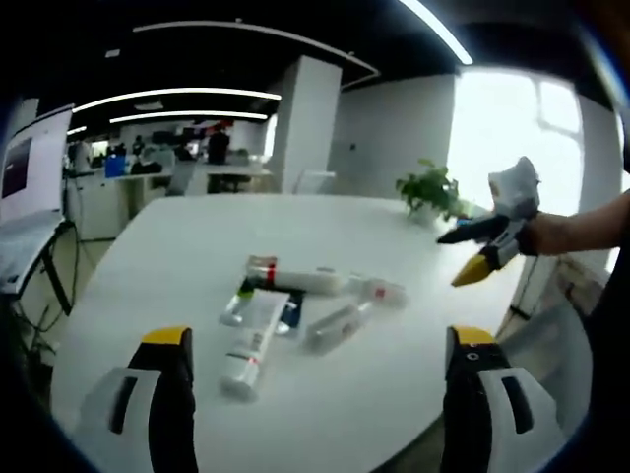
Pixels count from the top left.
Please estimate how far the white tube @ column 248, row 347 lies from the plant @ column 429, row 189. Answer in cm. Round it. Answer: 102 cm.
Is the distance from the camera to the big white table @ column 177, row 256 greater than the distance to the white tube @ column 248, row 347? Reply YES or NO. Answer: YES.
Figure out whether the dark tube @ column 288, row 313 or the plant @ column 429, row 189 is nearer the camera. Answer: The dark tube.
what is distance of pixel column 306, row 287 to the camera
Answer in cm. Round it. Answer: 37 cm.
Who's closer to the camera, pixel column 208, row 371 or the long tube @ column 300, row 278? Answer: Pixel column 208, row 371.
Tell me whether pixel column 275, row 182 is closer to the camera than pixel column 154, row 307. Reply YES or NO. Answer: NO.
